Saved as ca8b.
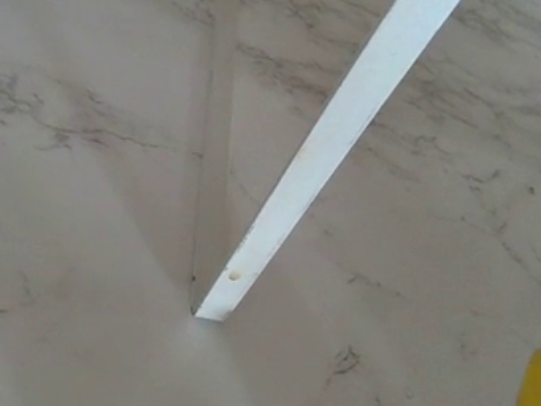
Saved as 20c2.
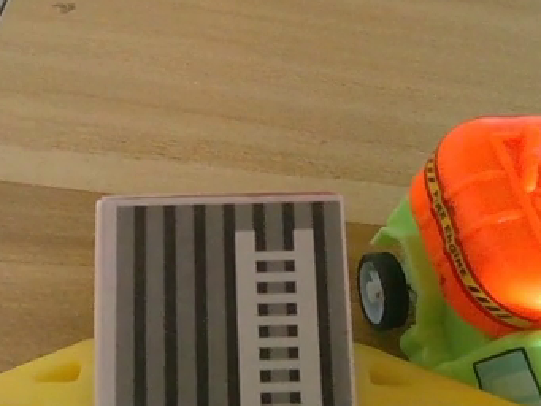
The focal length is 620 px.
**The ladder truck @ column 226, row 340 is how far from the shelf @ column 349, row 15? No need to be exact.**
106 millimetres.

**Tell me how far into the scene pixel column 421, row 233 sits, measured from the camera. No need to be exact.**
94 millimetres.

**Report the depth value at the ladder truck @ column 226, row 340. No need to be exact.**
65 millimetres.

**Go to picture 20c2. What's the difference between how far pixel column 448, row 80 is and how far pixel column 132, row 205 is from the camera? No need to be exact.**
74 millimetres.

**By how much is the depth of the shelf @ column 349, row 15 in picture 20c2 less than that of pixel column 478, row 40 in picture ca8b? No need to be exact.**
263 millimetres.

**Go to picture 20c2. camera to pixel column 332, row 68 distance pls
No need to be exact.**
140 millimetres.

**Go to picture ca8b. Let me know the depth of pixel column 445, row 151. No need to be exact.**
333 millimetres.

